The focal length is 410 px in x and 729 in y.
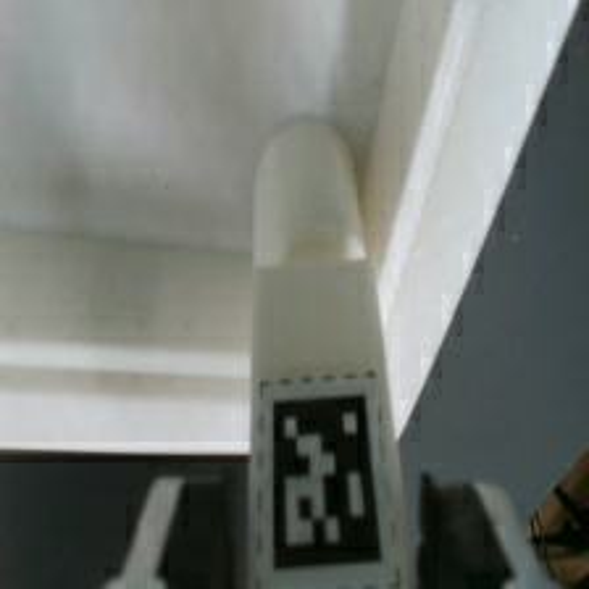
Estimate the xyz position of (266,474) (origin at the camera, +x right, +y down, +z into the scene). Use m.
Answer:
(-0.006, 0.018, 0.074)

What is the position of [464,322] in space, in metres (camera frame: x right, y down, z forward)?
(0.073, 0.008, 0.183)

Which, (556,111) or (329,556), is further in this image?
(556,111)

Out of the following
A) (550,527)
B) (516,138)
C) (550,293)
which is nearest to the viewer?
(516,138)

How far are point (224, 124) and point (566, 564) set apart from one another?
95.88 inches

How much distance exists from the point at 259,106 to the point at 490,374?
0.141 meters

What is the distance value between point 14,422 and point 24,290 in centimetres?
2.5

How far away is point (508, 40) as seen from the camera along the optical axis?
0.299 feet

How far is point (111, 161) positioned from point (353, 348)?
0.089 meters

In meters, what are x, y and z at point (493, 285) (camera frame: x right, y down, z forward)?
(0.081, -0.001, 0.174)

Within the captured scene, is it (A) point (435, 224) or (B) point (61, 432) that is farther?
(B) point (61, 432)

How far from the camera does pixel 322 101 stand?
0.126 metres

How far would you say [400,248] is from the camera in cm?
11.6

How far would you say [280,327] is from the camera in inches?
3.25

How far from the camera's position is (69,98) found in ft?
0.390

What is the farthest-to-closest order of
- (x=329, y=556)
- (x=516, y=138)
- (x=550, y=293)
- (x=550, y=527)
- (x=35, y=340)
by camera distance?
(x=550, y=527) → (x=550, y=293) → (x=35, y=340) → (x=516, y=138) → (x=329, y=556)

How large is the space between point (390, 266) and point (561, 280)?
4.00 inches

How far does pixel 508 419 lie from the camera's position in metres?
0.222

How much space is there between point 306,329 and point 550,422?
0.201m

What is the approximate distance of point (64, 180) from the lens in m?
0.130

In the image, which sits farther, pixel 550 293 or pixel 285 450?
pixel 550 293

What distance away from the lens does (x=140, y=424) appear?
0.140 m

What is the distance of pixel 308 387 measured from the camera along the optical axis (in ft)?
0.257
